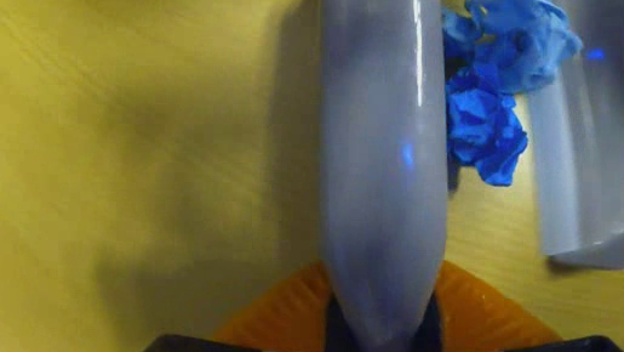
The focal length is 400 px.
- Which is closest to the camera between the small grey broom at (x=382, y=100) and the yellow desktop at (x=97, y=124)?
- The small grey broom
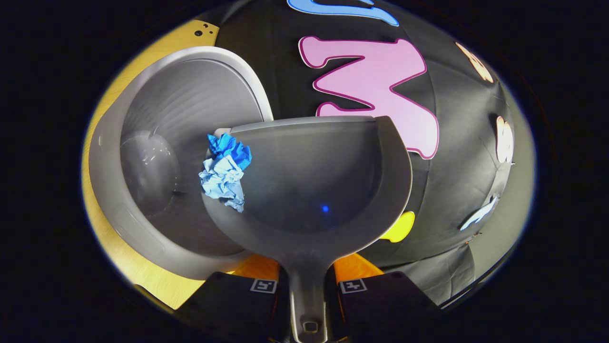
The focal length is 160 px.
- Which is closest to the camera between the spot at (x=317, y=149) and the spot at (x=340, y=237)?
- The spot at (x=340, y=237)
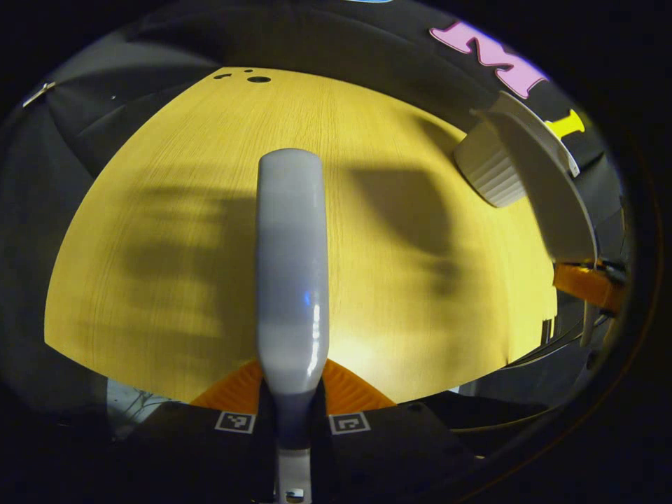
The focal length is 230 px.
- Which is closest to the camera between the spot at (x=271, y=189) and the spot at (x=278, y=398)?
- The spot at (x=278, y=398)
